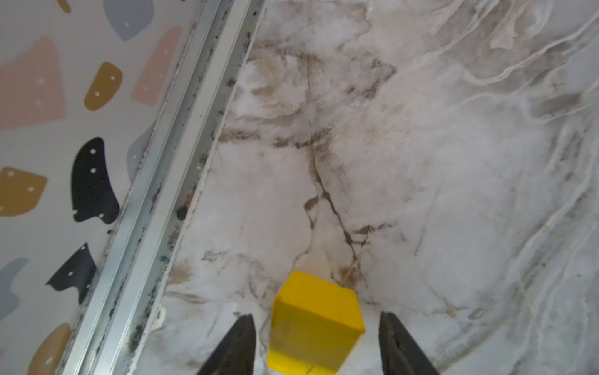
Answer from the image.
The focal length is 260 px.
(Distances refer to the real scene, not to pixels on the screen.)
From the point at x=366, y=260 to the point at x=190, y=61 it is 17.1 cm.
From the point at x=190, y=242 to the point at x=57, y=69 it is 9.5 cm.
From the point at x=158, y=314 to the point at x=220, y=152 it is 7.7 cm.
The point at x=190, y=242 and the point at x=194, y=21 differ in depth, and the closer of them is the point at x=190, y=242.
The z-distance from the camera to the point at x=220, y=152 is 13.2 cm.
